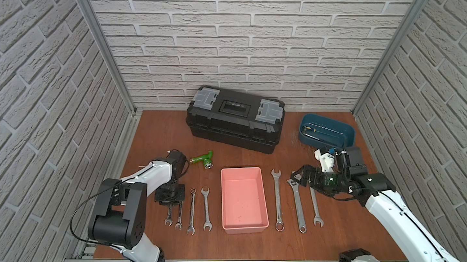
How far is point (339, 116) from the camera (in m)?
1.216
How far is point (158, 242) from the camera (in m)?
0.825
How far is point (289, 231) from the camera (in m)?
0.848
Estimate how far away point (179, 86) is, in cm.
115.5
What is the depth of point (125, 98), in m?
1.172
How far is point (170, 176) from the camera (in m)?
0.677
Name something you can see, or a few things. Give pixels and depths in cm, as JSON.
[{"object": "black plastic toolbox", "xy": [215, 115], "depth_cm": 97.2}]
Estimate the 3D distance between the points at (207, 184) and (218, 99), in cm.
37.2
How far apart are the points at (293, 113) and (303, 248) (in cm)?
65.8
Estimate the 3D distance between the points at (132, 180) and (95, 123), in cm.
55.1
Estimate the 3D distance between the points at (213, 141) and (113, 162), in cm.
47.0
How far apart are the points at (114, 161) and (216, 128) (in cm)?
50.9
